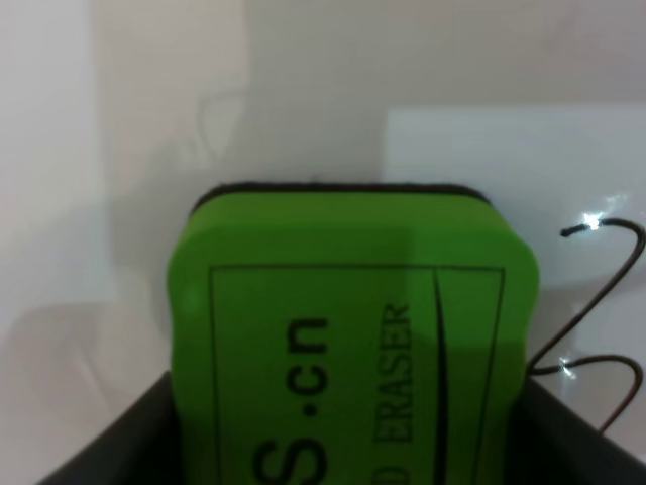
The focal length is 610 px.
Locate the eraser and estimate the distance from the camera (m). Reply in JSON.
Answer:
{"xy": [354, 344], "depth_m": 0.094}

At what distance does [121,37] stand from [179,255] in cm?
3.8

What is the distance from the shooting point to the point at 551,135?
0.111 metres

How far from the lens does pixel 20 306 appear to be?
0.121 meters

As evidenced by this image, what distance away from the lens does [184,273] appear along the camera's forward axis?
0.294 ft

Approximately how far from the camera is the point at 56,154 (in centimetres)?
10.8

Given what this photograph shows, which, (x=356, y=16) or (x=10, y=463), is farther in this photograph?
(x=10, y=463)

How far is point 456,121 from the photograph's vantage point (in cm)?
10.9

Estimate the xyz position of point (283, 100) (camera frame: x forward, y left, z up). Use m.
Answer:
(0.106, 0.007, 0.025)

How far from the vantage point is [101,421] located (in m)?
0.134

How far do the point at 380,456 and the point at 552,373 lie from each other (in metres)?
0.056

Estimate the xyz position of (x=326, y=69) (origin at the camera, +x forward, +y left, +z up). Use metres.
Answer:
(0.104, 0.000, 0.029)

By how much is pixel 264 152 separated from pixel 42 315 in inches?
2.19

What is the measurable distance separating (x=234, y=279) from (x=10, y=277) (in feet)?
0.180

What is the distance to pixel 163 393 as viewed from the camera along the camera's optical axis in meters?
0.101

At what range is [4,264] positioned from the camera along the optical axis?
0.386 ft

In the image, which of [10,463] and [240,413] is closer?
[240,413]
